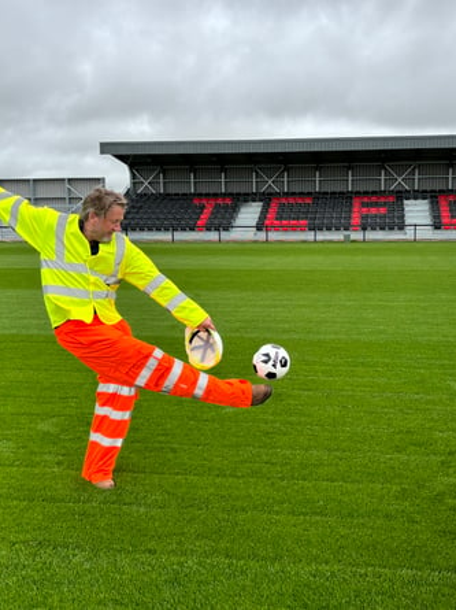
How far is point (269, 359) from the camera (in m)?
4.840
